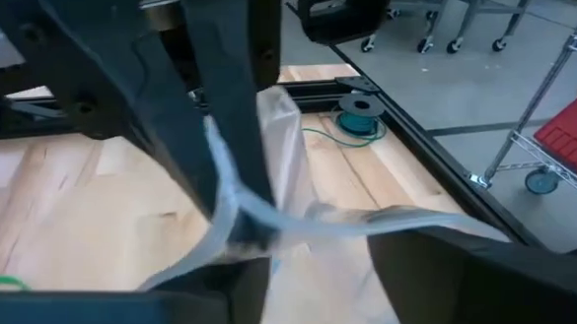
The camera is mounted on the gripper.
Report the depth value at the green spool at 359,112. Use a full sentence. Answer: From the look of it, the green spool at 359,112 is 462 mm from the camera.
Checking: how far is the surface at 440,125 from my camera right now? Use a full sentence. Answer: The distance between the camera and the surface at 440,125 comes out to 1928 mm.
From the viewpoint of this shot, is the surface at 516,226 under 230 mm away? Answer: no
